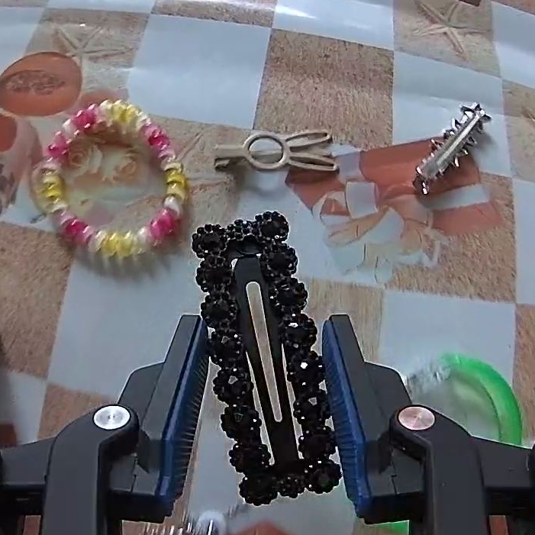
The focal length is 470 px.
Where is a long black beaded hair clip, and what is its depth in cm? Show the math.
Location: (262, 335)
Edges: (219, 367), (312, 348)
Span in pixels = sqrt((312 - 219)^2 + (367 - 348)^2) = 95 px
Physical span ≈ 2.5 cm
Distance from the camera = focal length * physical span / span in pixels = 470 * 2.5 / 95 = 12.4 cm
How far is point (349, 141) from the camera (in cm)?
21.9
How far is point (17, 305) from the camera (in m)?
0.182
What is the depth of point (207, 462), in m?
0.165
